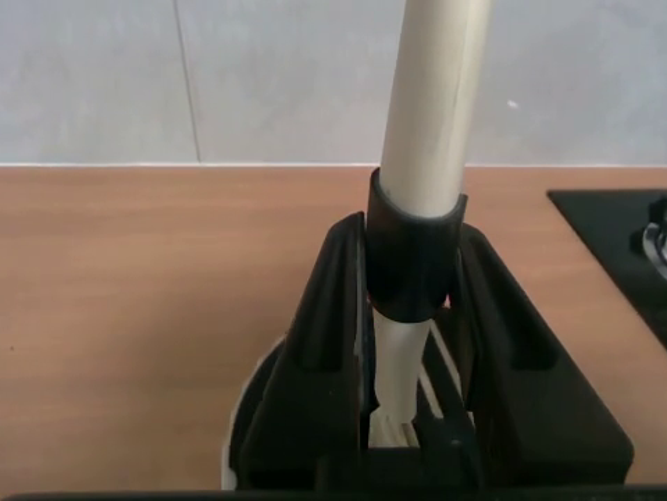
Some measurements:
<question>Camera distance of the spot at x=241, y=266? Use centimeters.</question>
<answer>The camera is 49.1cm from the spot at x=241, y=266.</answer>
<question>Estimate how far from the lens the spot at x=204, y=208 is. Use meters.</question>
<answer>The camera is 0.559m from the spot at x=204, y=208.</answer>
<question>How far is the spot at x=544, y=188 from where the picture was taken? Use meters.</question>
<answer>It's 0.665m away.</answer>
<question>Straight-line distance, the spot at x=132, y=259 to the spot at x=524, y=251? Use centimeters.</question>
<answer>Somewhere around 44.9cm.</answer>
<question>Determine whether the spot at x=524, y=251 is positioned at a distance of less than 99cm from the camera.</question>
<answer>yep</answer>
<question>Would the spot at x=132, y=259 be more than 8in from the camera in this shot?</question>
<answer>yep</answer>
